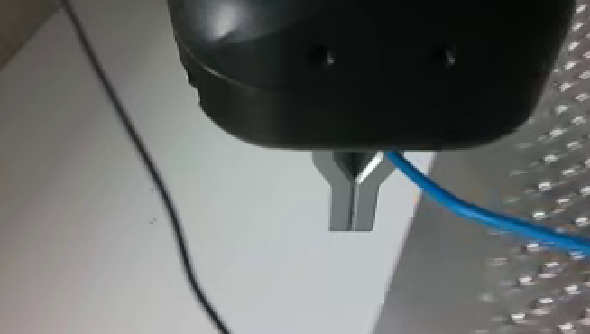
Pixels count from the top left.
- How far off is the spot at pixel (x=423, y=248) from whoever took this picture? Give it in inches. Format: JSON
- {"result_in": 11.4}
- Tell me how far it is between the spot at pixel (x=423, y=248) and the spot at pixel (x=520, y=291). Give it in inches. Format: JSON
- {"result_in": 2.1}
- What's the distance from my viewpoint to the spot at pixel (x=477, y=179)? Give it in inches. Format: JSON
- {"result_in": 12.1}
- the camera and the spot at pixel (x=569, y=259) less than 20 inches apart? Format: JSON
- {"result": true}
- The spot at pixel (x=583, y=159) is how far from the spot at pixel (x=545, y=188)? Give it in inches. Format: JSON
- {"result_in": 1.1}
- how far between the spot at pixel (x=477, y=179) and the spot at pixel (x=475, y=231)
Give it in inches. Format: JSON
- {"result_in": 1.4}
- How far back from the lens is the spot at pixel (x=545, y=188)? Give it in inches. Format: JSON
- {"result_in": 11.4}
